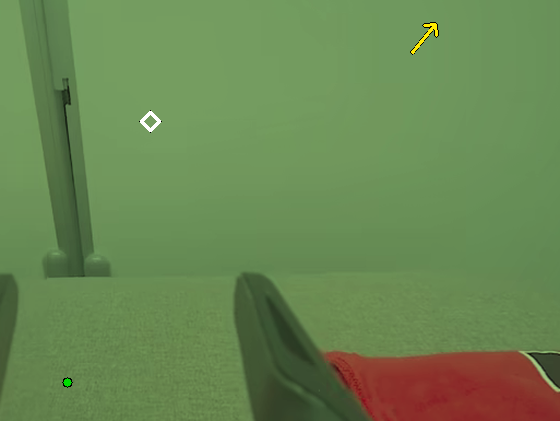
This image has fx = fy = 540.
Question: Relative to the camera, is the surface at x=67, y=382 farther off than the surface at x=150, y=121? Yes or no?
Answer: No

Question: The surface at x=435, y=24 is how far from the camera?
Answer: Around 0.727 m

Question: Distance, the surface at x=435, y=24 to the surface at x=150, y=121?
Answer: Around 0.360 m

